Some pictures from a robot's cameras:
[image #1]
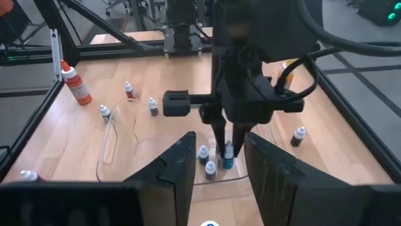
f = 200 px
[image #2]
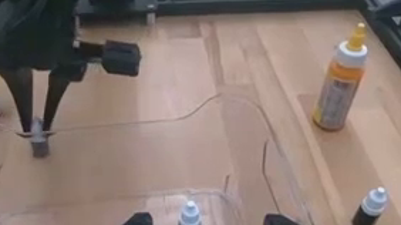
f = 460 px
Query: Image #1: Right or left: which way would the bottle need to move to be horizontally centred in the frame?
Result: Right.
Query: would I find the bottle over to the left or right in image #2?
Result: Right.
